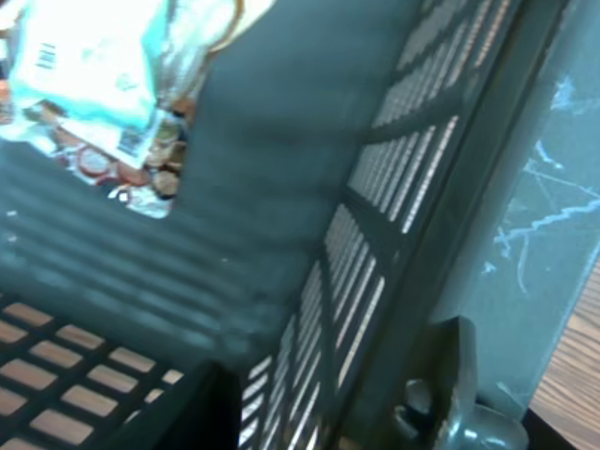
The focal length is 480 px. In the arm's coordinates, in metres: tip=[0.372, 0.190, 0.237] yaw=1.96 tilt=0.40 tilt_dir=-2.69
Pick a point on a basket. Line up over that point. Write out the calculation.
Basket: pixel (49, 302)
Going straight down, the gripper lands at: (348, 250)
Offset right in the picture ≈ -0.192 m
Offset up in the picture ≈ -0.035 m
Picture right, in the arm's axes = (cos(yaw), sin(yaw)) = (cos(1.96), sin(1.96)) = (-0.379, 0.925)
Picture up, in the arm's axes = (-sin(yaw), cos(yaw)) = (-0.925, -0.379)
Move = offset right × picture right + offset up × picture up = -0.192 × (-0.379, 0.925) + (-0.035) × (-0.925, -0.379) = (0.105, -0.164) m
New position = tip + move = (0.372, 0.190) + (0.105, -0.164) = (0.477, 0.026) m
Distance to move = √(0.105² + (-0.164)²) = 0.195 m
Already lined up (within 0.02 m)? 0.195 ≥ 0.02, so no
